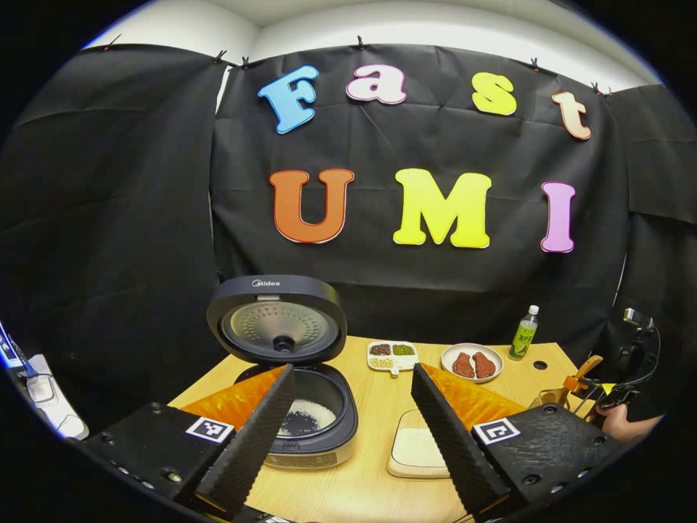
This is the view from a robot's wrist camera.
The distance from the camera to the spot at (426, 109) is 699mm.
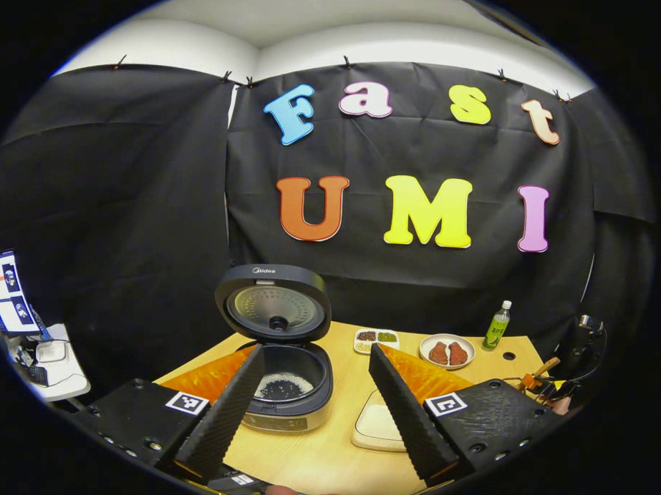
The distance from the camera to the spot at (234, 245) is 1024mm.
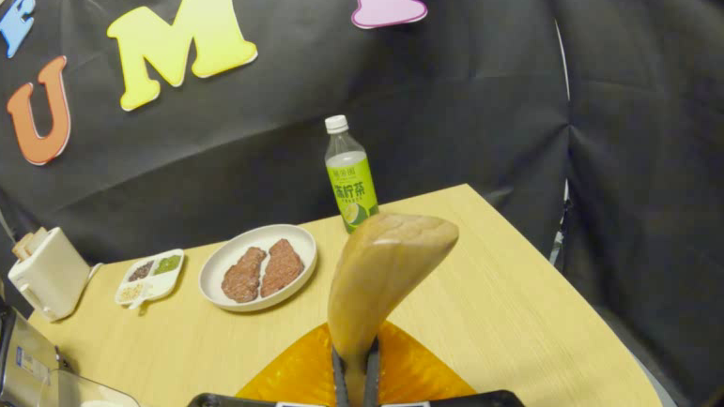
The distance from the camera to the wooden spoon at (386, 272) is 87mm.
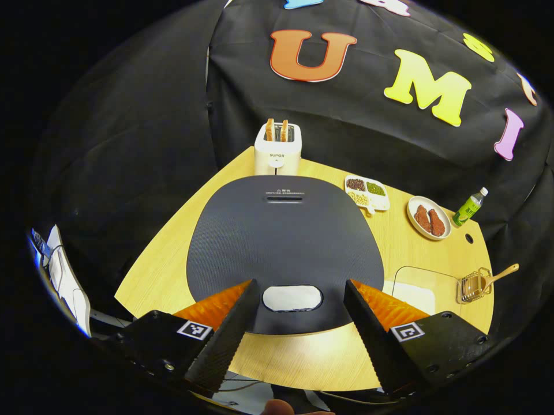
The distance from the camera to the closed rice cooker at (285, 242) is 201mm.
